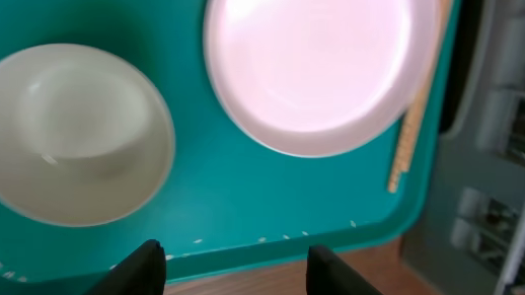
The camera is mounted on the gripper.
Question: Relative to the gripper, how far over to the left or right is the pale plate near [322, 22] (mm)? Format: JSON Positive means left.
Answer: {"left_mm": -68}

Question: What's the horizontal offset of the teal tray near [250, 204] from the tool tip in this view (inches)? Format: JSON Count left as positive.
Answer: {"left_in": -0.5}

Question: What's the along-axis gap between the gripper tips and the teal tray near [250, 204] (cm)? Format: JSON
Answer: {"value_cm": 17.6}

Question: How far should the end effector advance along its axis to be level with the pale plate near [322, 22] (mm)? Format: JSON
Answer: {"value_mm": 202}

